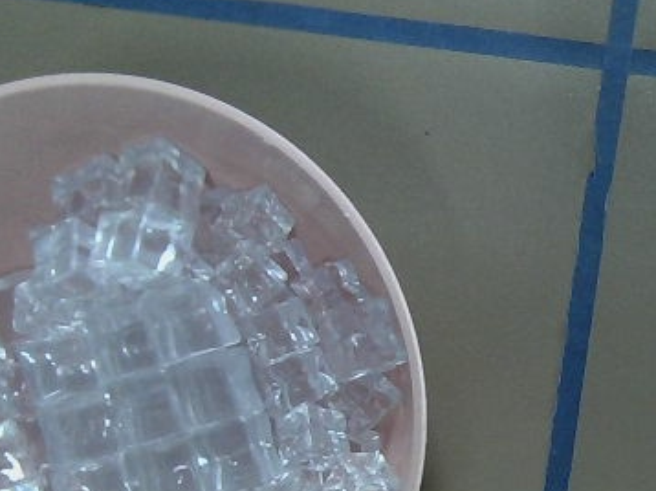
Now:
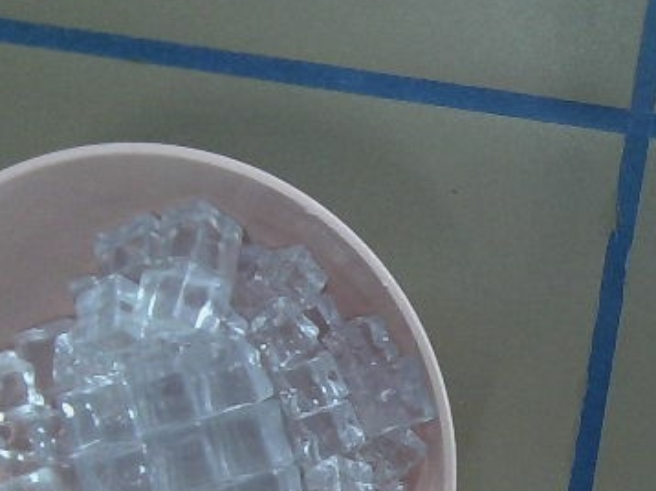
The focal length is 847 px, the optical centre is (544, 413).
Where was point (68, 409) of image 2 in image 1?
[28, 359]
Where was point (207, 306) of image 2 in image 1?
[169, 250]
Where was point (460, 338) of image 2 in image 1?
[437, 285]
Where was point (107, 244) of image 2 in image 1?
[64, 188]
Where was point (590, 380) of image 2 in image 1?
[572, 326]
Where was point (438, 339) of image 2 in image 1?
[414, 287]
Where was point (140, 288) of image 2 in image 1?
[98, 231]
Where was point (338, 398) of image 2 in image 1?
[308, 344]
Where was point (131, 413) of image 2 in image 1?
[93, 362]
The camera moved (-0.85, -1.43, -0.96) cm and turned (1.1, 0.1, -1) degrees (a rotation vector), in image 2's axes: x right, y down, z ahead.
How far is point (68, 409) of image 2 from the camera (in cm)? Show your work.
Same point in image 1: (28, 359)
Lens distortion: small
Corrected for the turn = (28, 359) rotated by (-1.1, -0.1, 1) degrees = (27, 366)
Parallax in y = 366 − 409 = -43 px
Pixels from centre = 366 − 413 = -47 px
Depth = (focal length × move down − pixels from centre × move ahead) / parallax = (847 × (-1.43) − (-47) × (-0.96)) / (-43) = (-1211.21 − 45.12) / (-43) = -1256.33 / (-43) = 29.2 cm
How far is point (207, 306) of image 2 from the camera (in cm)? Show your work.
Same point in image 1: (169, 250)
Lens distortion: small
Corrected for the turn = (169, 250) rotated by (-1.1, -0.1, 1) degrees = (171, 260)
Parallax in y = 260 − 306 = -46 px
Pixels from centre = 260 − 413 = -153 px
Depth = (focal length × move down − pixels from centre × move ahead) / parallax = (847 × (-1.43) − (-153) × (-0.96)) / (-46) = (-1211.21 − 146.88) / (-46) = -1358.09 / (-46) = 29.5 cm
